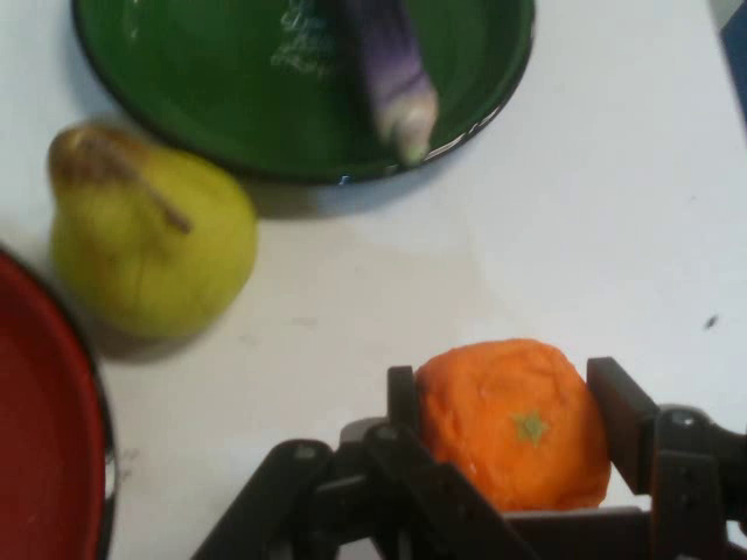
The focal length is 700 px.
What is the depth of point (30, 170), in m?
0.33
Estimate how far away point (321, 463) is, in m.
0.13
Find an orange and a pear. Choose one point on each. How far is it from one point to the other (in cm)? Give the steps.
Orange: pixel (514, 422), depth ≈ 15.9 cm
Pear: pixel (145, 240), depth ≈ 24.4 cm
Difference across the image ≈ 11.9 cm
Depth difference = 24.4 − 15.9 = 8.5 cm
Straight-line distance = √(difference across the image² + depth difference²) = √(11.9² + 8.5²) = 14.6 cm
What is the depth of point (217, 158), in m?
0.30
